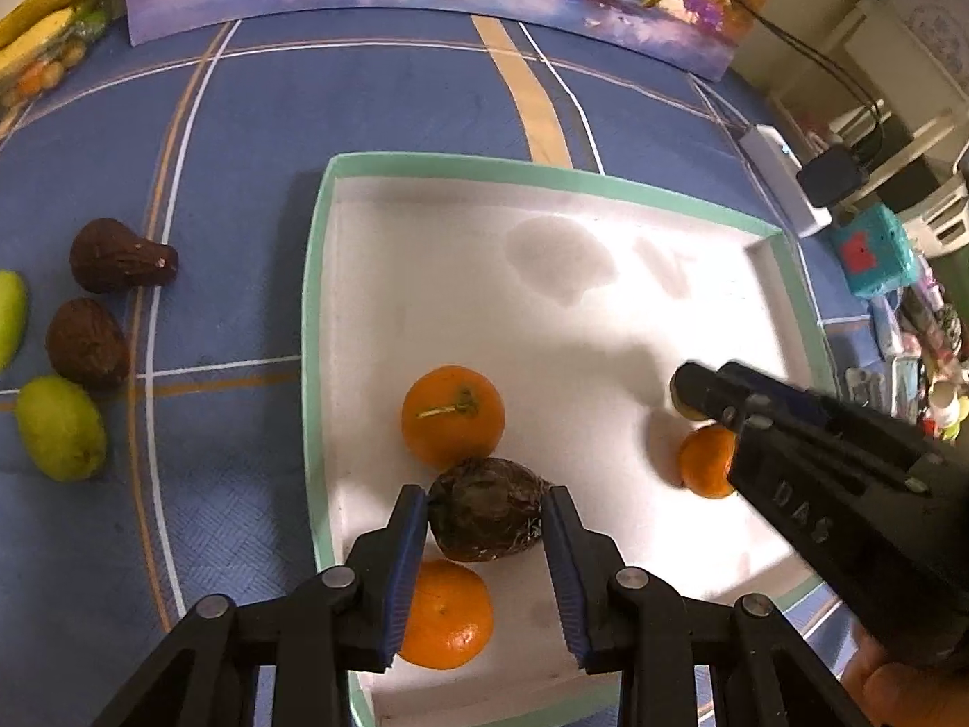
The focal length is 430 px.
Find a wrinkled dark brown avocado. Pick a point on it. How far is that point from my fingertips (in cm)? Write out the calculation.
Where the fingertips would meet: pixel (477, 494), depth ≈ 13.1 cm
Wrinkled dark brown avocado: pixel (485, 505), depth ≈ 12.2 cm
Ahead = object depth − fingertip depth = 12.2 − 13.1 = -0.9 cm
Right of the fingertips ≈ 0.2 cm
Down from the fingertips ≈ 0.1 cm
Distance = √(ahead² + right² + down²) = √((-0.9)² + 0.2² + 0.1²) = 0.9 cm
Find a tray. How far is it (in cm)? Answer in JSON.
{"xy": [570, 285], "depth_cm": 19.6}
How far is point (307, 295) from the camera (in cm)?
13.4
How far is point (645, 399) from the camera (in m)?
0.191
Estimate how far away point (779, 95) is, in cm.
40.1
